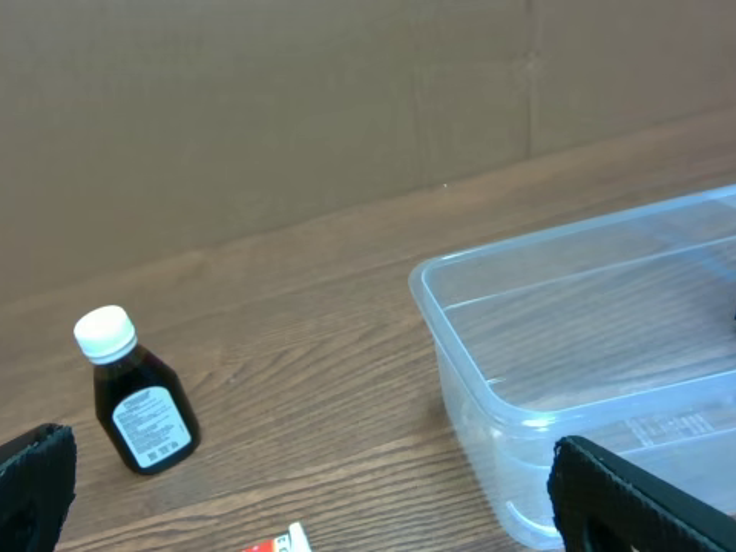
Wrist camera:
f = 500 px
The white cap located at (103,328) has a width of 3.0 cm.
